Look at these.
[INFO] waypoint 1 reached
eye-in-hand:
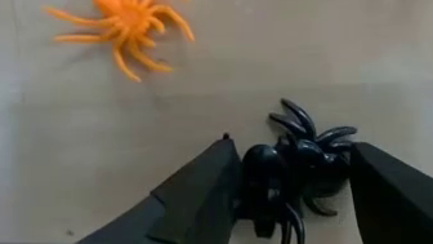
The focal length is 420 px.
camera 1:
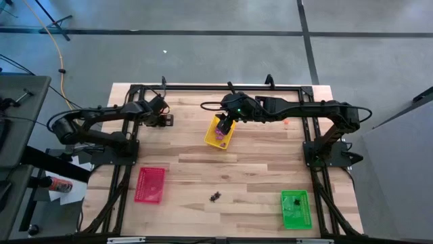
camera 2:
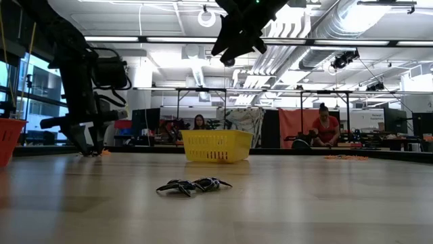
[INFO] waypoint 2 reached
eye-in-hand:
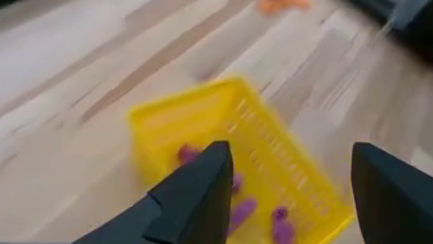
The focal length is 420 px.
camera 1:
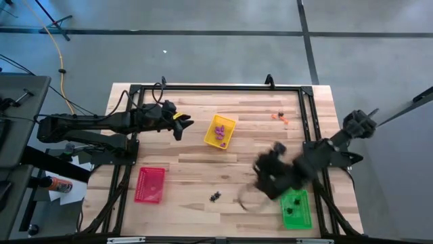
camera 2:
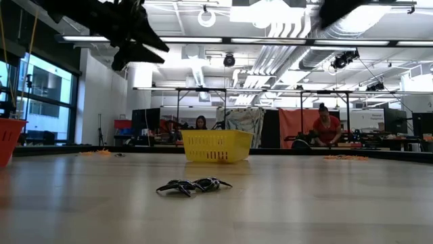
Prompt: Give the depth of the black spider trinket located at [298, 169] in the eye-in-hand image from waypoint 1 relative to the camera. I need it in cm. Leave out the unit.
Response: 10.2

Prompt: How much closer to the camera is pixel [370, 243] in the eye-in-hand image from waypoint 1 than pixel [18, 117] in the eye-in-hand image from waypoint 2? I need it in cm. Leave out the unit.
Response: 24.6

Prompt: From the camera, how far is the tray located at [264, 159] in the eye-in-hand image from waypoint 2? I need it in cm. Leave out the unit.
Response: 35.8

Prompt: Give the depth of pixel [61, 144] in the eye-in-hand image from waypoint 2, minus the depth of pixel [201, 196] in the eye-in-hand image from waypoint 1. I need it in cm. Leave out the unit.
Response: 26.1

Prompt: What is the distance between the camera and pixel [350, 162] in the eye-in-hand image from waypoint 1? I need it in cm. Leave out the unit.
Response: 10.3

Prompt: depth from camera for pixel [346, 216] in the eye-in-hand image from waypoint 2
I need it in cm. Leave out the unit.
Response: 30.8

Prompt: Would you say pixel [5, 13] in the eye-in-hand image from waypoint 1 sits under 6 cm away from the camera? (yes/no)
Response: No.

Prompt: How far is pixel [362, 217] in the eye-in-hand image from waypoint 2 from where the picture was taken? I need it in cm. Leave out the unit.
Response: 9.4

